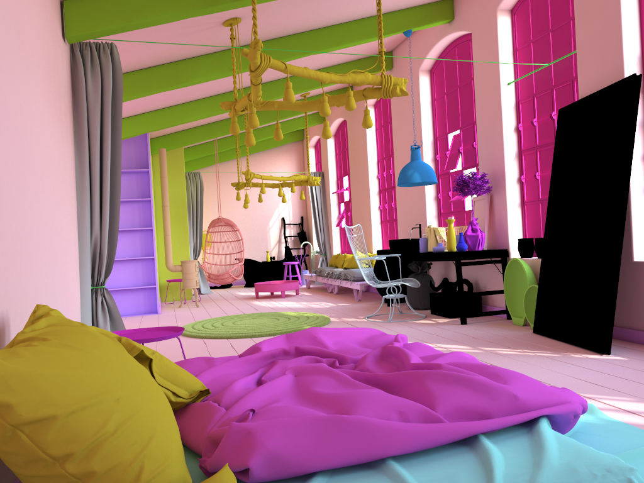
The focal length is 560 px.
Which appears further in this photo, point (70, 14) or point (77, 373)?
point (70, 14)

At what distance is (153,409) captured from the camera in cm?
176

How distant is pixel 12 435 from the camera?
4.69 feet

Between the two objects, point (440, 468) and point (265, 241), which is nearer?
point (440, 468)

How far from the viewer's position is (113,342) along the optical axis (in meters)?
2.02

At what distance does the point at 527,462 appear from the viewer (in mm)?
1916

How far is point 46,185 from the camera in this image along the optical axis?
3262 millimetres

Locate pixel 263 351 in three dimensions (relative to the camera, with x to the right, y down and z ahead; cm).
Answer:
(-33, 58, 310)

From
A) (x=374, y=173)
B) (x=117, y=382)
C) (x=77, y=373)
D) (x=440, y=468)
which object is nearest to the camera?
(x=77, y=373)

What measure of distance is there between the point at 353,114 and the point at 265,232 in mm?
4850

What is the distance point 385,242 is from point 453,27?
433cm

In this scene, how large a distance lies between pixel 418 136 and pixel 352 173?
3124 mm

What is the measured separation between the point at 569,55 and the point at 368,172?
5414 mm

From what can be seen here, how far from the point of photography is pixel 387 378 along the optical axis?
2.40 metres

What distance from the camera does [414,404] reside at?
6.92 ft

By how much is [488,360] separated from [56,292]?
3.18m

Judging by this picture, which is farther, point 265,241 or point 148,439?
point 265,241

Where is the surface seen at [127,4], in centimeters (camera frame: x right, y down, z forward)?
(-150, -188, 430)

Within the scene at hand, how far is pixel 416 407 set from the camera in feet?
6.88

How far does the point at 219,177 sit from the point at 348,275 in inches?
247

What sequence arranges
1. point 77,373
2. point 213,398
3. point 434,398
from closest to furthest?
point 77,373 → point 434,398 → point 213,398

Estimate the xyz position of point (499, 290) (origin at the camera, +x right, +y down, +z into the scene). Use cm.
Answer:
(203, 49, 640)

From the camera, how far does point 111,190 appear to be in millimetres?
4626
